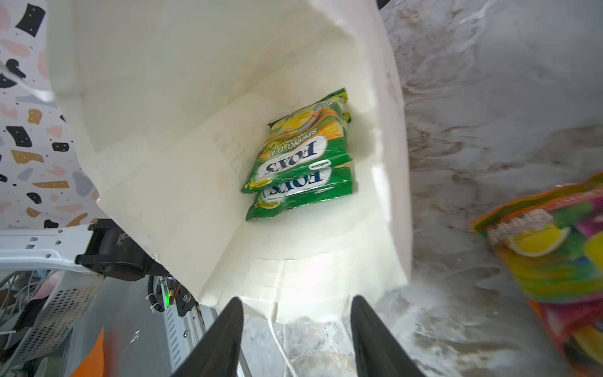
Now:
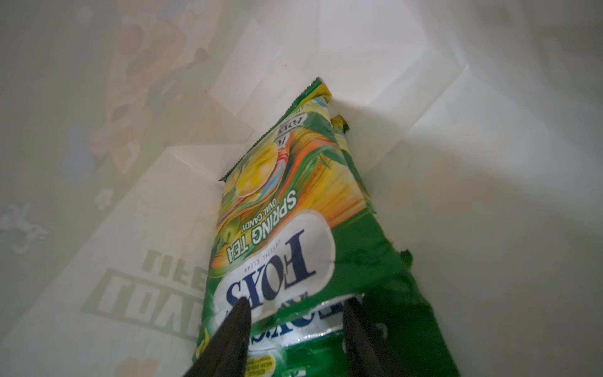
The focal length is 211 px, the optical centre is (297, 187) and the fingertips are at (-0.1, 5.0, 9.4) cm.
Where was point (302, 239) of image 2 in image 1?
[314, 143]
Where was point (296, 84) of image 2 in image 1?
[332, 86]
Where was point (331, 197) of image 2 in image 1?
[331, 131]
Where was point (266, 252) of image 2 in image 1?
[294, 151]
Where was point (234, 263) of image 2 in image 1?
[274, 156]
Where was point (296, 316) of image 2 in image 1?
[304, 168]
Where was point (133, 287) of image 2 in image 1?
[227, 145]
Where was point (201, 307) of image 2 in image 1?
[248, 173]
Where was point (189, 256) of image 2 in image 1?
[247, 149]
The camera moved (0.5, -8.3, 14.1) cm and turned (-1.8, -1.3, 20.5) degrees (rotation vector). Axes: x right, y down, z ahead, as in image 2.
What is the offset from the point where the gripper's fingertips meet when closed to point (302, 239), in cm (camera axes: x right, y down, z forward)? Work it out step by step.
Same point in image 1: (314, 143)
Lens distortion: small, but non-square pixels can throw off triangulation
Estimated depth ≈ 10.5 cm
Right of the camera = (x - centre x) · depth / focal length = (302 - 297) · 10.5 / 211 = 0.2 cm
Down from the camera = (y - centre y) · depth / focal length = (239 - 187) · 10.5 / 211 = 2.6 cm
From the fingertips = (right, down, depth) - fingertips = (0.2, 2.6, 10.5) - (-0.1, 5.0, 9.4) = (0.3, -2.4, 1.1) cm
Between the fingers? no
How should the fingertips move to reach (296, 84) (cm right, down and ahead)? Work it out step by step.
Same point in image 1: (332, 86)
Lens distortion: small, but non-square pixels can throw off triangulation
Estimated depth ≈ 16.7 cm
Right of the camera ≈ -0.1 cm
Down from the camera ≈ -7.6 cm
From the fingertips = (right, down, depth) - fingertips = (-0.1, -7.6, 16.7) - (-0.1, 5.0, 9.4) = (0.0, -12.6, 7.3) cm
Between the fingers? no
